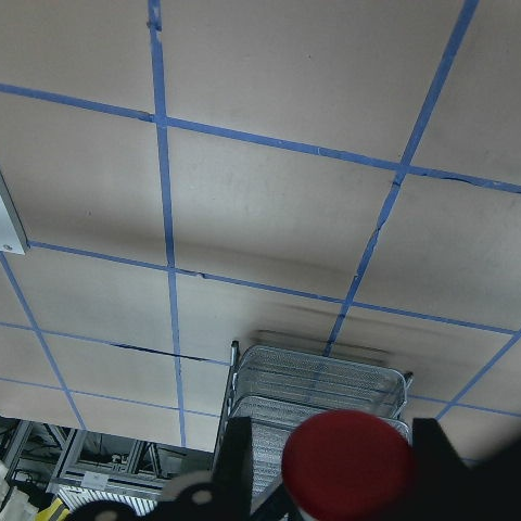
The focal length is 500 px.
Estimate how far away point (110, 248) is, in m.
0.65
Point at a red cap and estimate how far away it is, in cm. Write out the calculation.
Pixel: (347, 464)
Edges: (282, 465), (414, 465)
Apparent span = 414 - 282 = 132 px
Real span ~ 3.4 cm
Distance = focal length * real span / apparent span = 500 * 3.4 / 132 = 12.9 cm
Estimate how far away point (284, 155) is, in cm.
50.0
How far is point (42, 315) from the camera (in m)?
0.81
